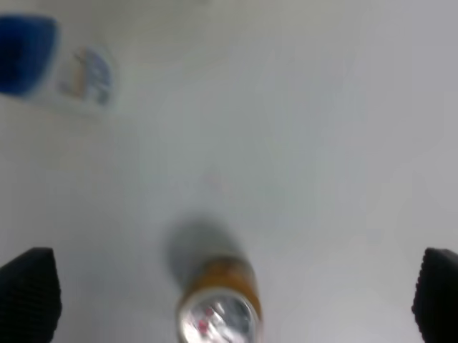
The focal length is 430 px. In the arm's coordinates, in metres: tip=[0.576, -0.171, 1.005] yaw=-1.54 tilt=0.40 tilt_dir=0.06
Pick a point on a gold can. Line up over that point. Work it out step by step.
Gold can: pixel (218, 307)
Going straight down, the gripper lands at: (236, 211)
Offset right in the picture: about -0.014 m
Offset up in the picture: about -0.060 m
Picture right, in the arm's axes = (cos(yaw), sin(yaw)) = (cos(-1.54), sin(-1.54)) = (0.031, -1.000)
Picture up, in the arm's axes = (-sin(yaw), cos(yaw)) = (1.000, 0.031)
Move = offset right * picture right + offset up * picture up = -0.014 * (0.031, -1.000) + (-0.060) * (1.000, 0.031) = (-0.060, 0.012) m
Target = tip + move = (0.576, -0.171) + (-0.060, 0.012) = (0.516, -0.159) m
Distance to move = sqrt((-0.060)^2 + 0.012^2) = 0.061 m
Lined up before moving (within 0.02 m)? 0.061 >= 0.02, so no
